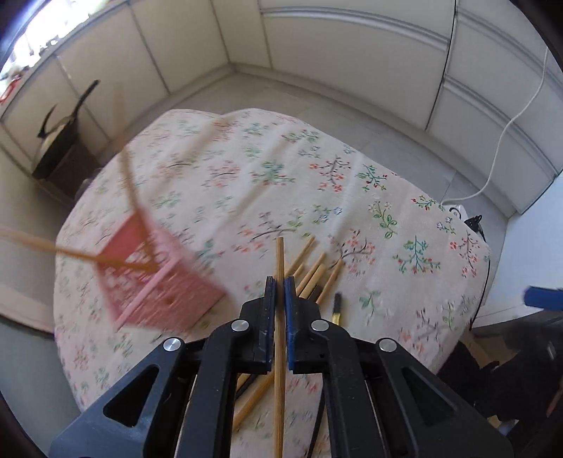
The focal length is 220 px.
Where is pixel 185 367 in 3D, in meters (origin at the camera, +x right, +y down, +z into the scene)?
(-0.036, 0.051, 0.063)

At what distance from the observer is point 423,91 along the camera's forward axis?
0.43 m

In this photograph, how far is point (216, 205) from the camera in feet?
0.87

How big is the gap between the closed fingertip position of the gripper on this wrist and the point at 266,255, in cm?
9.9

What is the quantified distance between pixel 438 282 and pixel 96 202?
564 millimetres

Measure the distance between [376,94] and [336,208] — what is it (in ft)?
1.98

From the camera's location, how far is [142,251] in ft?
0.56

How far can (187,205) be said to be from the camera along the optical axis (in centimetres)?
27.5

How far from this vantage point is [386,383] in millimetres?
49

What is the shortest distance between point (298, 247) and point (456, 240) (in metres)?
0.20

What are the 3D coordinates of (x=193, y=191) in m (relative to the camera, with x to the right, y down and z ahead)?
(-0.124, -0.054, 0.285)

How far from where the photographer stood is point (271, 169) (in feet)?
0.91

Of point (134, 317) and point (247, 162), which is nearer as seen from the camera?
point (134, 317)

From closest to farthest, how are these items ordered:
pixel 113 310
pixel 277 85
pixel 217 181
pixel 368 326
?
1. pixel 113 310
2. pixel 368 326
3. pixel 217 181
4. pixel 277 85

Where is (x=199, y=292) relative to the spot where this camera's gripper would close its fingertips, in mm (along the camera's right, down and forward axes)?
(-70, 18, 41)

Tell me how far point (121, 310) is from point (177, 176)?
0.770ft

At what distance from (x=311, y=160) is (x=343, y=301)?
0.599 feet

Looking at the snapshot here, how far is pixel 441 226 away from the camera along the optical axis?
0.21 metres

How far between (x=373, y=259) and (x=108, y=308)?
0.24 meters

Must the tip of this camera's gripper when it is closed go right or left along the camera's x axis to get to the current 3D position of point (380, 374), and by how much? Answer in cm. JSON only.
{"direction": "right", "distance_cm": 3.3}

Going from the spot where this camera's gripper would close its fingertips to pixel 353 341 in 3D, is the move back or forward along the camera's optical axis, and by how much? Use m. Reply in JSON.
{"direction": "back", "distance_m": 0.061}

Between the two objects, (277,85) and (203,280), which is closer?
(203,280)

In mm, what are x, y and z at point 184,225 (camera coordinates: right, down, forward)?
(-125, -6, 261)

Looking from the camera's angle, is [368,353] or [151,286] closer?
[368,353]

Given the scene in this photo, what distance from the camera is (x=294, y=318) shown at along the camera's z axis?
8.5 centimetres

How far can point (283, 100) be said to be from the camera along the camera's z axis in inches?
32.53

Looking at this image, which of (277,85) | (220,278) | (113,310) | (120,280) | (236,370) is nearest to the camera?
(236,370)
